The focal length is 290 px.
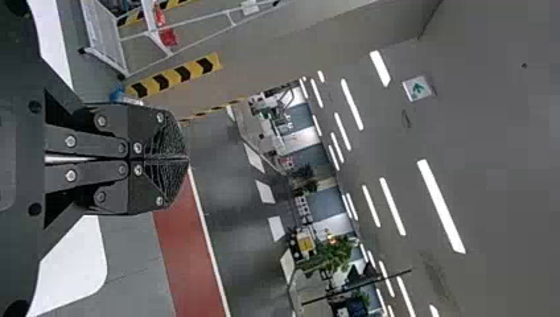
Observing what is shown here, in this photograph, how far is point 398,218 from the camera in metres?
5.95

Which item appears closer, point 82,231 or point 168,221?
point 82,231

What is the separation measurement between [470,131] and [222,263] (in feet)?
9.19

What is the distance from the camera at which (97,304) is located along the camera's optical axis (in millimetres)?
1350

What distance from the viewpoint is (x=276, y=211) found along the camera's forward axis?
319.32 inches

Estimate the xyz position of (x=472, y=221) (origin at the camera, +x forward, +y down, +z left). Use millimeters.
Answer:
(3121, 702, -2061)

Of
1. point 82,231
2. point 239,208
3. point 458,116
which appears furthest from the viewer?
point 239,208

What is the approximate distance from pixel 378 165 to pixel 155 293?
5321 millimetres

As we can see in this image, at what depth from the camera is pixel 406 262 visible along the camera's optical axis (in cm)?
656.3

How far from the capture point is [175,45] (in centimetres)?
212.9

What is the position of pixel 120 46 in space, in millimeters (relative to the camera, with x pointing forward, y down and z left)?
(2294, -891, 1319)

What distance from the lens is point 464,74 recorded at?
7.941 feet

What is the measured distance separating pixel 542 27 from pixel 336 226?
1212.1 centimetres

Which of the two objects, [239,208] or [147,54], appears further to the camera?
[239,208]

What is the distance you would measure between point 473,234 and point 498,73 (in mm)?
1941

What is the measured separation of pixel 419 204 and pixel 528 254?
2204 mm

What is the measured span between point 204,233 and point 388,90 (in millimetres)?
3209

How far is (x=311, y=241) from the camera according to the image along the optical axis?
27.675 feet

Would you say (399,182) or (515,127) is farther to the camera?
(399,182)

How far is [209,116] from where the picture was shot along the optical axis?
4.66m

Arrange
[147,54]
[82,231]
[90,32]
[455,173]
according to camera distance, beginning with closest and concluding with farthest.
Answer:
1. [82,231]
2. [90,32]
3. [147,54]
4. [455,173]

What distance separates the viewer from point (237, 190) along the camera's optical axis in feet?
15.61

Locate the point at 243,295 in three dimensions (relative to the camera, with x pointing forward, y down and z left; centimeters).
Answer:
(338.6, 163.6, 48.2)
